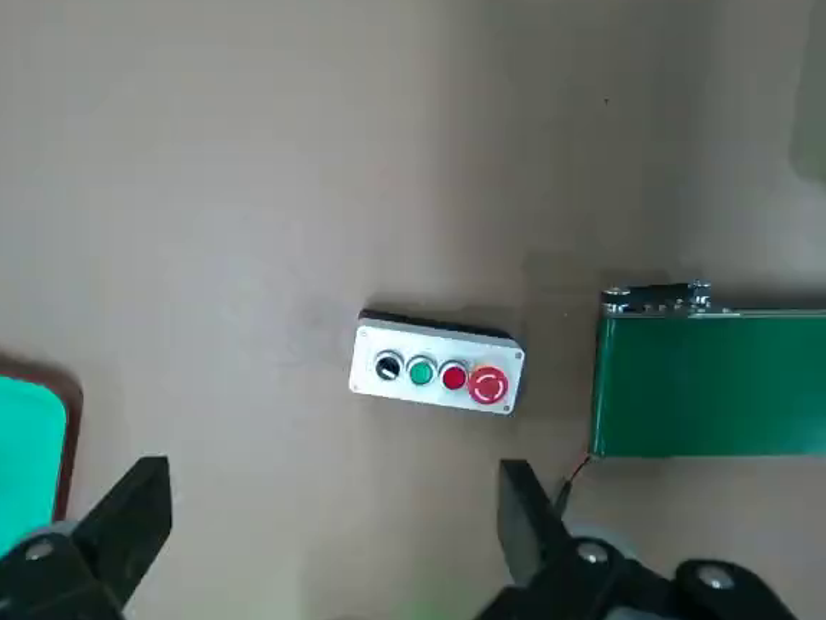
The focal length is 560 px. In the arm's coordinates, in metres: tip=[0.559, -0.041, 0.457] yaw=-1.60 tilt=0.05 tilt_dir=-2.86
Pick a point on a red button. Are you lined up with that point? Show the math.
Red button: pixel (488, 386)
Where the gripper would land: (360, 258)
Gap right in the picture ≈ 0.124 m
Gap up in the picture ≈ -0.114 m
Picture right, in the arm's axes = (cos(yaw), sin(yaw)) = (cos(-1.60), sin(-1.60)) = (-0.029, -1.000)
Picture up, in the arm's axes = (-sin(yaw), cos(yaw)) = (1.000, -0.029)
Move = gap right × picture right + gap up × picture up = 0.124 × (-0.029, -1.000) + (-0.114) × (1.000, -0.029) = (-0.118, -0.121) m
Goal = tip + move = (0.559, -0.041) + (-0.118, -0.121) = (0.441, -0.162) m
Distance to move = √((-0.118)² + (-0.121)²) = 0.169 m
Lined up (within 0.02 m)? 0.169 ≥ 0.02, so no
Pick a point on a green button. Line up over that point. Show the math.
Green button: pixel (420, 371)
Where the gripper would land: (360, 258)
Gap right in the picture ≈ 0.060 m
Gap up in the picture ≈ -0.103 m
Picture right, in the arm's axes = (cos(yaw), sin(yaw)) = (cos(-1.60), sin(-1.60)) = (-0.029, -1.000)
Picture up, in the arm's axes = (-sin(yaw), cos(yaw)) = (1.000, -0.029)
Move = gap right × picture right + gap up × picture up = 0.060 × (-0.029, -1.000) + (-0.103) × (1.000, -0.029) = (-0.105, -0.057) m
Goal = tip + move = (0.559, -0.041) + (-0.105, -0.057) = (0.454, -0.098) m
Distance to move = √((-0.105)² + (-0.057)²) = 0.119 m
Already lined up (within 0.02 m)? 0.119 ≥ 0.02, so no
